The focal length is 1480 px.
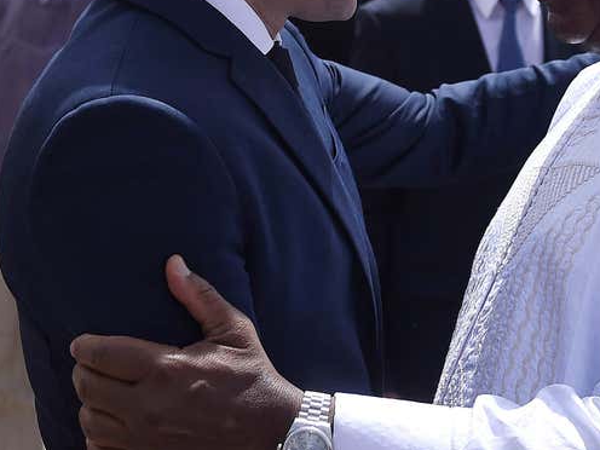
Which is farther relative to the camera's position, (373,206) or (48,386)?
(373,206)

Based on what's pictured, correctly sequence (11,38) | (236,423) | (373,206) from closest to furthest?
(236,423)
(373,206)
(11,38)

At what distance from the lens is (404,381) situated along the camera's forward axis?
134 inches

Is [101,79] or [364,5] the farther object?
[364,5]

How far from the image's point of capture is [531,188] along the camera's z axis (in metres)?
1.73

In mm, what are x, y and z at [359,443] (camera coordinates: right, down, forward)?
(57, 203, 1397)

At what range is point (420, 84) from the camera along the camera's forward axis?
3.56 meters

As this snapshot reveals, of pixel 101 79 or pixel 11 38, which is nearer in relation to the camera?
pixel 101 79

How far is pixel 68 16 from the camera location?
438 centimetres

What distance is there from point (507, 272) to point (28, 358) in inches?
21.1

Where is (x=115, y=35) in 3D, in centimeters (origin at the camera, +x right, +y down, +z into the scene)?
(-20, -20, 160)

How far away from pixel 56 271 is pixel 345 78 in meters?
0.98

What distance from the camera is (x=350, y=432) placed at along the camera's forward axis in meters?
1.40

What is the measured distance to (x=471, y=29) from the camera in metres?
3.60

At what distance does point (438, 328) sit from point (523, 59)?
75 centimetres

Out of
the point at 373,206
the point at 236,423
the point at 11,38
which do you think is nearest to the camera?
the point at 236,423

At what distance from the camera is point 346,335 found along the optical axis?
162cm

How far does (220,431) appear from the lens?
1.37 metres

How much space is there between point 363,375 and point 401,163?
808mm

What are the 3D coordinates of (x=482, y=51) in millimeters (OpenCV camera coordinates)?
(444, -423, 3578)

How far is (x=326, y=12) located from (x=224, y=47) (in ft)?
0.61

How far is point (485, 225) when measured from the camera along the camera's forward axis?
3393 millimetres

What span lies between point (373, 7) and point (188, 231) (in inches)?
90.3
